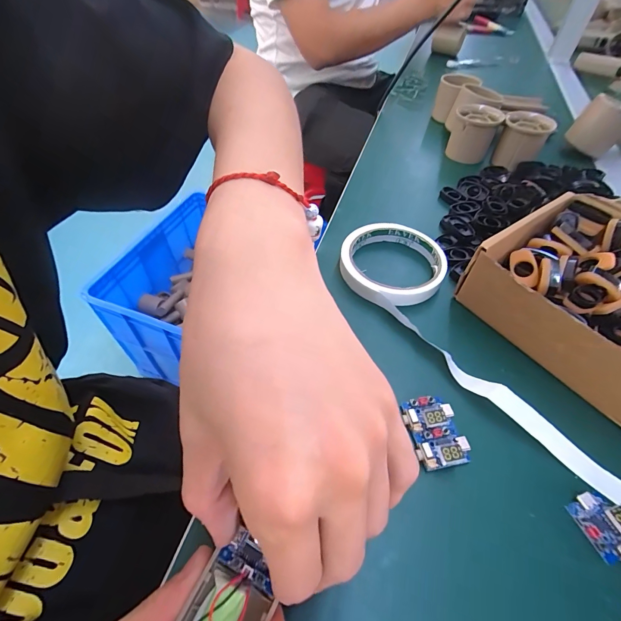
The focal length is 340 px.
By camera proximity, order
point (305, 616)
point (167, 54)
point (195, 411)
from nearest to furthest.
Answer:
point (195, 411) → point (305, 616) → point (167, 54)

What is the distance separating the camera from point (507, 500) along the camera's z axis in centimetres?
19.7

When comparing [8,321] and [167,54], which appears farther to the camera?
[167,54]

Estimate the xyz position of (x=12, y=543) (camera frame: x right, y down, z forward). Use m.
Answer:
(-0.180, 0.141, 0.206)

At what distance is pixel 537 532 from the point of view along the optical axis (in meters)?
0.187

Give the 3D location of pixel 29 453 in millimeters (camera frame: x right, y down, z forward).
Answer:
(-173, 88, 210)

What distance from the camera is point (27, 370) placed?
19.2 centimetres

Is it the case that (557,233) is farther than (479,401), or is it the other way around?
(557,233)

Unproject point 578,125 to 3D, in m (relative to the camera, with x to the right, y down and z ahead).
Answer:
(0.349, -0.240, 0.442)

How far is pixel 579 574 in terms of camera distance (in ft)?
0.575

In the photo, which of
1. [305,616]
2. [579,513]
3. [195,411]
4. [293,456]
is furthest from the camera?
[579,513]

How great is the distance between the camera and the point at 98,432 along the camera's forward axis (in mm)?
292

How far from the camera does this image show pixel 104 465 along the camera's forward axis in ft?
0.919

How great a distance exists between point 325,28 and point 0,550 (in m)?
0.852

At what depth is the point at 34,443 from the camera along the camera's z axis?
8.28 inches

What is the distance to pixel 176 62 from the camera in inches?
8.43

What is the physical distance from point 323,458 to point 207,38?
0.268m

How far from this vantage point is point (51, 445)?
21.8 cm

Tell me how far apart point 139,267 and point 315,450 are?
0.930 m

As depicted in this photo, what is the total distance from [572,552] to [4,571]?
1.059 ft

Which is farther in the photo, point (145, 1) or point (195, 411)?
point (145, 1)

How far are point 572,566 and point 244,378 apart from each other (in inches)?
8.08

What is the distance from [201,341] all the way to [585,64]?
96.2 centimetres
